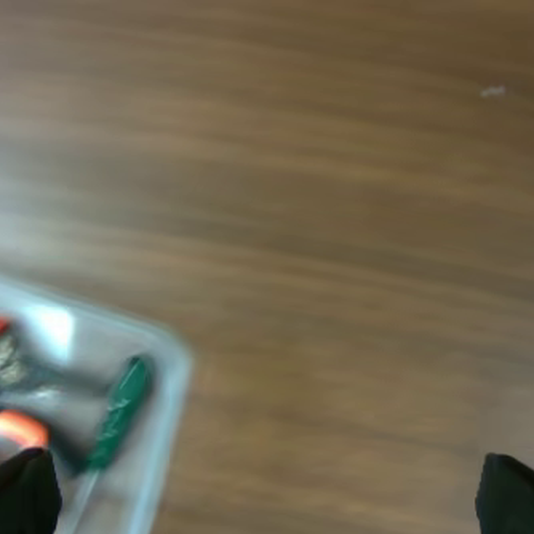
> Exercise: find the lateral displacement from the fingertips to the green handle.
86 millimeters to the left
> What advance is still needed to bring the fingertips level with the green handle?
186 millimeters
